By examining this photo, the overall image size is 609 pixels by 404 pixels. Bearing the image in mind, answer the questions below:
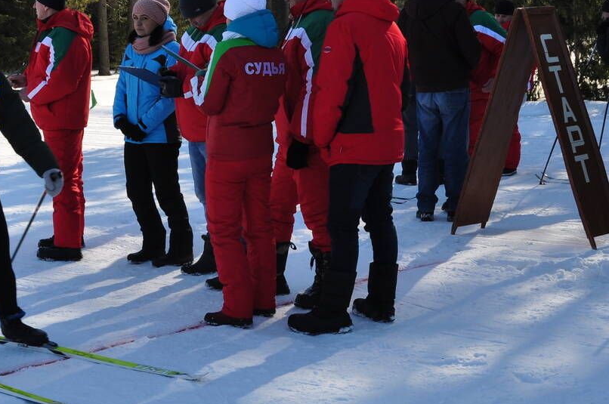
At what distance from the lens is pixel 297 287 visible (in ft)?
19.3

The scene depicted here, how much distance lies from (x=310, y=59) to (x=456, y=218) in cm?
257

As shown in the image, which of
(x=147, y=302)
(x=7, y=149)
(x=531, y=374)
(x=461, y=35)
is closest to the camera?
(x=531, y=374)

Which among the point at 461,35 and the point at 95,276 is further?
the point at 461,35

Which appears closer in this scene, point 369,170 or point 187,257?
point 369,170

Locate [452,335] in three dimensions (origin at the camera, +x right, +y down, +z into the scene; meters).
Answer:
(0.75, 0.68, 4.99)

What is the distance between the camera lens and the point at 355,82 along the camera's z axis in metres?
4.75

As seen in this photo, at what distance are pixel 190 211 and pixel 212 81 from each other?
10.8 ft

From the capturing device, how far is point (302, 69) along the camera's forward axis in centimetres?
498

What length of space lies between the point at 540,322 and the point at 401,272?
1.16m

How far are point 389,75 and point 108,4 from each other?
22.6 meters

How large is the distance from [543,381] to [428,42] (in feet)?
11.9

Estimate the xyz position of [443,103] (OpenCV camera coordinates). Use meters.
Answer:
(1.03, -0.74, 7.43)

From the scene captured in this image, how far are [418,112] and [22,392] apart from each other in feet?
14.8

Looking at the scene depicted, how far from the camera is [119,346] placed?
4672mm

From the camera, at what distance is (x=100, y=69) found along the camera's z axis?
25174 mm

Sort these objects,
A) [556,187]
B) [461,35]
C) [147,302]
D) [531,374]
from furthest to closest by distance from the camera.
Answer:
[556,187], [461,35], [147,302], [531,374]

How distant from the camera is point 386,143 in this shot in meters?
4.78

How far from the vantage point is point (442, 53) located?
24.1 ft

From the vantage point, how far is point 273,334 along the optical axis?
4938 millimetres

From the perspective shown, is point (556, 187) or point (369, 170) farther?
point (556, 187)

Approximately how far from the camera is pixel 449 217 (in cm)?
770

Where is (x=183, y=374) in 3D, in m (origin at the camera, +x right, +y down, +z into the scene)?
(-0.54, 0.78, 4.28)
